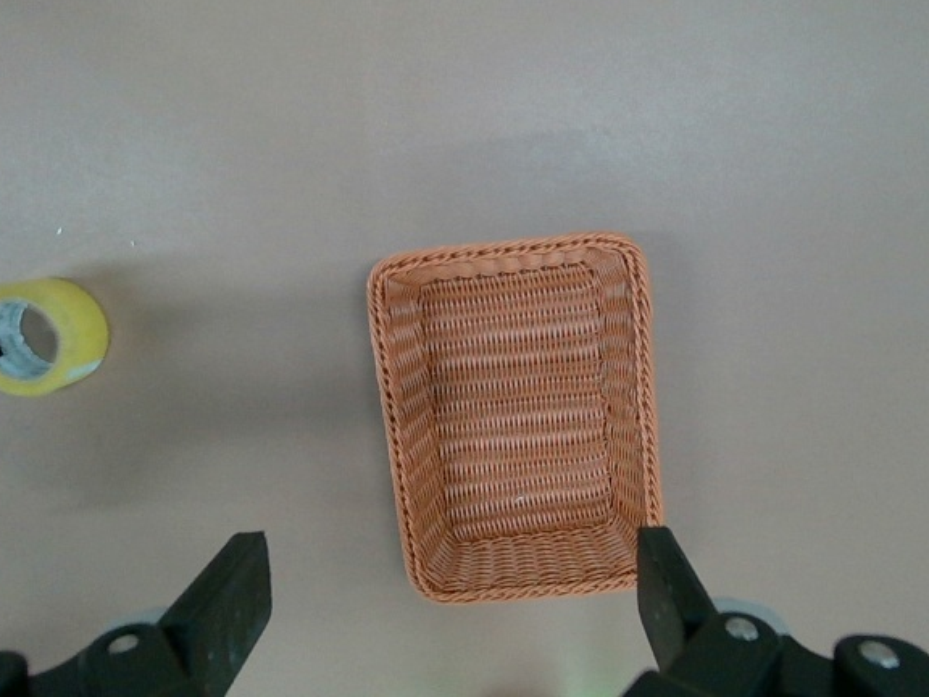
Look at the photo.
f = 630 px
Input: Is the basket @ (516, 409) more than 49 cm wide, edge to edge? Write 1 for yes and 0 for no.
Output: 0
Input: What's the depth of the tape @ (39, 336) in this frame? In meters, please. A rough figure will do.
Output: 0.63 m
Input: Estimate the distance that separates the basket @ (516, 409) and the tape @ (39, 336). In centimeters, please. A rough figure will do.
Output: 49 cm
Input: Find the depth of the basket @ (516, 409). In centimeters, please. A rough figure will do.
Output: 62 cm
